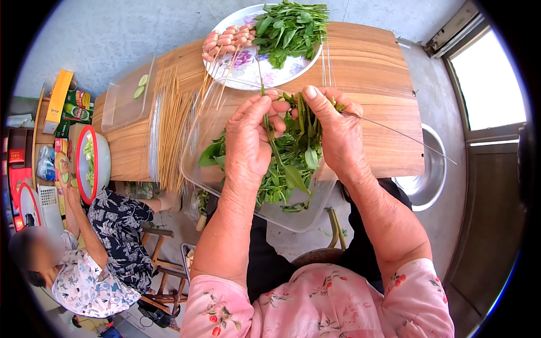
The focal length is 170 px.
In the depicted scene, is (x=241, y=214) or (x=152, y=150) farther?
(x=152, y=150)

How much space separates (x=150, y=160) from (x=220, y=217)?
0.44m

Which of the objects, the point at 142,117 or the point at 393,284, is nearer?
the point at 393,284

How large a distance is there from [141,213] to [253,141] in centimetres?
63.4

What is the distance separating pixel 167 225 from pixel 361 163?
1036 mm

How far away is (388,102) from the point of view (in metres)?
0.36

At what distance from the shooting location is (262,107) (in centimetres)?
21.7

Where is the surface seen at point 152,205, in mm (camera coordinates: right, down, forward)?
(-508, 163, 632)

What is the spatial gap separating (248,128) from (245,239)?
167mm

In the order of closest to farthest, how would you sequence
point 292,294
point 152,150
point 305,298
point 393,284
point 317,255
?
point 393,284
point 305,298
point 292,294
point 317,255
point 152,150

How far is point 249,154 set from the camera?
22.1 cm

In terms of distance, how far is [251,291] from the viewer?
1.071ft

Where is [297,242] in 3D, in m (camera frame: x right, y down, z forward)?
(0.139, 0.338, 0.730)

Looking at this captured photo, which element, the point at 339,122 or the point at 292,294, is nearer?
the point at 339,122

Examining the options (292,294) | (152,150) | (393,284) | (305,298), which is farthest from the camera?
(152,150)

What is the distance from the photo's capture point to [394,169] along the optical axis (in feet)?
1.22

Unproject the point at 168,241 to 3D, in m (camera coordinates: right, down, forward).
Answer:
(-0.597, 0.448, 0.862)

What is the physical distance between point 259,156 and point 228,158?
4.3cm

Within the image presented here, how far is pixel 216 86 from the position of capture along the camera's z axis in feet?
1.35

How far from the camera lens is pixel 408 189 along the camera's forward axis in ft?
1.98

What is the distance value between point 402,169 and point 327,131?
0.35m

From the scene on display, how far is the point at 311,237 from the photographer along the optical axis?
0.72 m

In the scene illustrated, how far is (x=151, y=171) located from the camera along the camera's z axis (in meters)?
0.50
